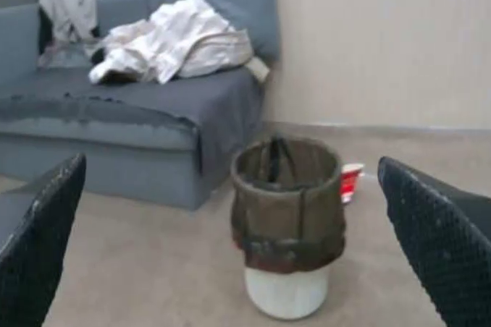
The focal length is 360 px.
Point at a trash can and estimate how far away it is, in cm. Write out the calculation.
Position in the image: (286, 225)
Opposite edges: (231, 226), (345, 226)
Size in pixels = 345 - 231 = 114 px
Actual size ~ 23.7 cm
Distance = focal length * actual size / size in pixels = 360 * 23.7 / 114 = 74.8 cm
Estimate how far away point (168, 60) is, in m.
1.371
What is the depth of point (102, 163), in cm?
133.1
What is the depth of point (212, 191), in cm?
129.0
